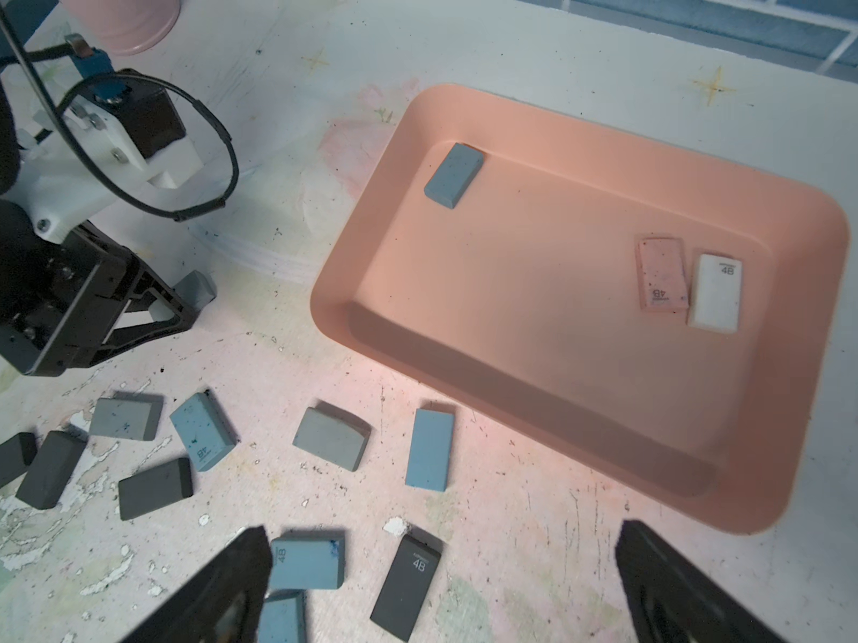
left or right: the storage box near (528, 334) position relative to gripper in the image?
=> right
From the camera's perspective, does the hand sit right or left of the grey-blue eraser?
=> left
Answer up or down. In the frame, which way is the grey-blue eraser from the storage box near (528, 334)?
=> up
